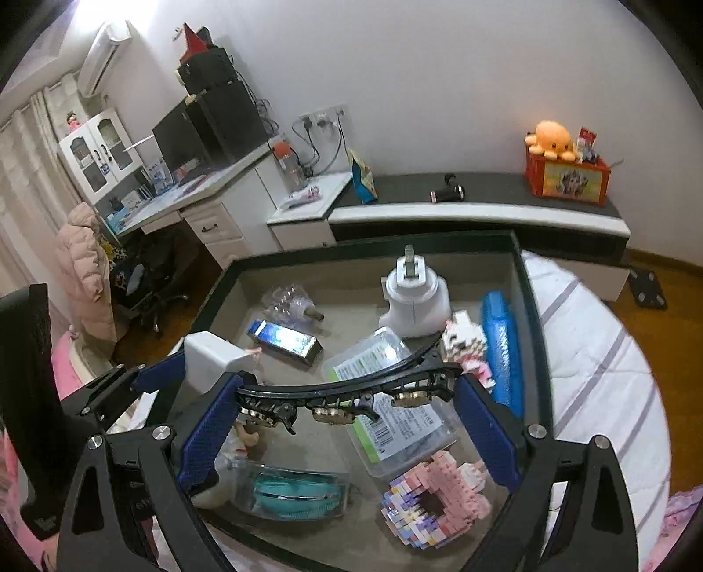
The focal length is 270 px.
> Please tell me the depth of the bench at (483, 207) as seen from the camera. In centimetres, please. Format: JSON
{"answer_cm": 78.2}
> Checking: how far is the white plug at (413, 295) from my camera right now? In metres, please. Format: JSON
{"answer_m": 0.180}
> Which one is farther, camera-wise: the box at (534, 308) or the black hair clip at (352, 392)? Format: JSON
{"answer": "box"}
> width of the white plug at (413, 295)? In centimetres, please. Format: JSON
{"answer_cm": 5.0}
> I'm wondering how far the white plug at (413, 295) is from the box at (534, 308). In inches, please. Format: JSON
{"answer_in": 3.2}
